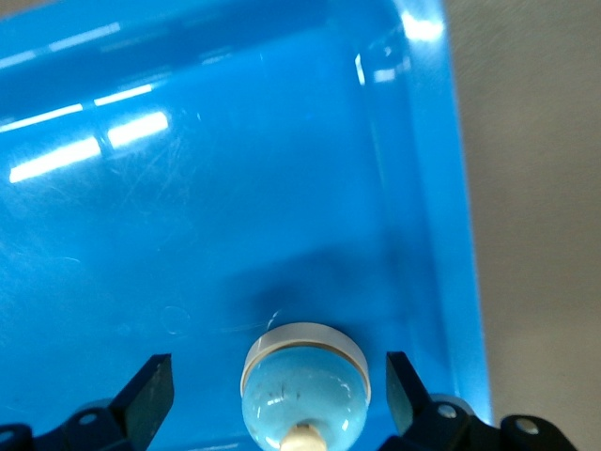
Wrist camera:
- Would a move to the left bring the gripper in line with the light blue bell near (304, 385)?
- no
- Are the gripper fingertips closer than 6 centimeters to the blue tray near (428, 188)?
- no
